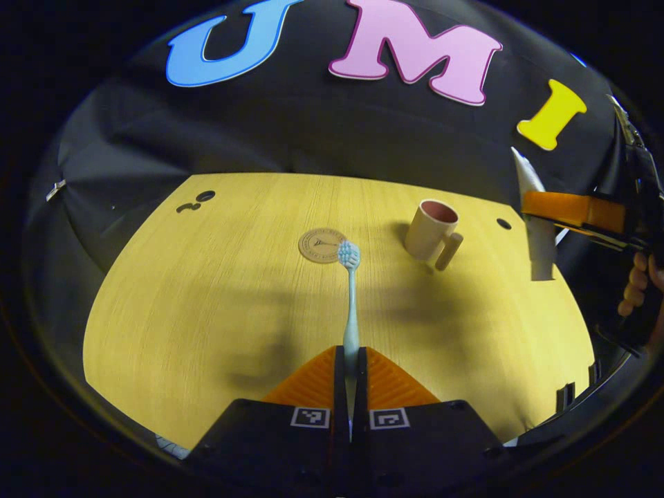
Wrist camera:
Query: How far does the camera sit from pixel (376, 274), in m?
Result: 0.359
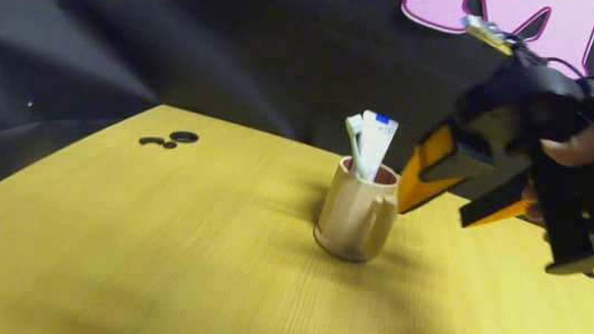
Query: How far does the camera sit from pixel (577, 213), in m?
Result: 0.164
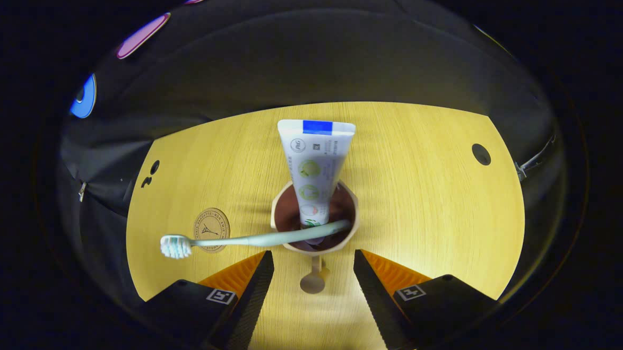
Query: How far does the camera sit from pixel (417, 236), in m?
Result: 0.184
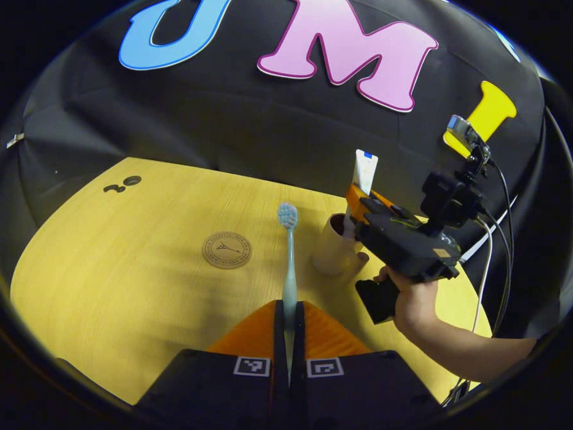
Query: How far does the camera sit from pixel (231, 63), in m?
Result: 0.307
